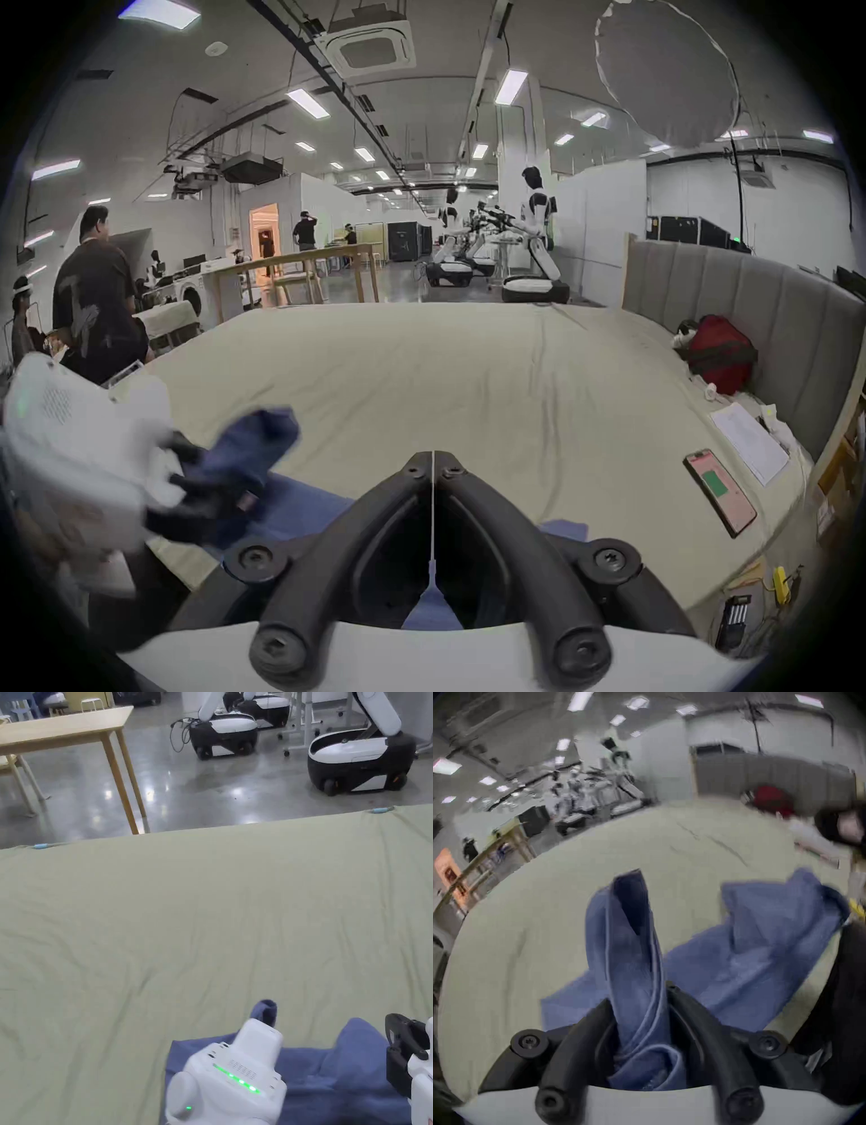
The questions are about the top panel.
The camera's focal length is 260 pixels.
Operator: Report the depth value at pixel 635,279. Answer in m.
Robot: 0.89 metres
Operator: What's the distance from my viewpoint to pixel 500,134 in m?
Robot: 4.40 metres
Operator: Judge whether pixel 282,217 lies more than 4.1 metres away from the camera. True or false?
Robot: True
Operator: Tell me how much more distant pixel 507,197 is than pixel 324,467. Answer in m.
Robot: 4.67 metres
